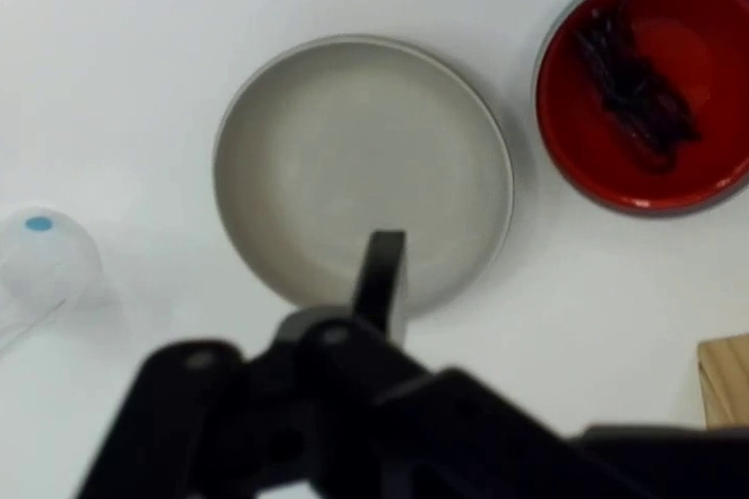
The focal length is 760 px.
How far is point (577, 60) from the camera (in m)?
0.518
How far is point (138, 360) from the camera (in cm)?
66.9
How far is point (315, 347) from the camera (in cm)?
11.2
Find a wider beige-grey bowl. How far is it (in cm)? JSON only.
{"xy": [359, 144], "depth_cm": 58.7}
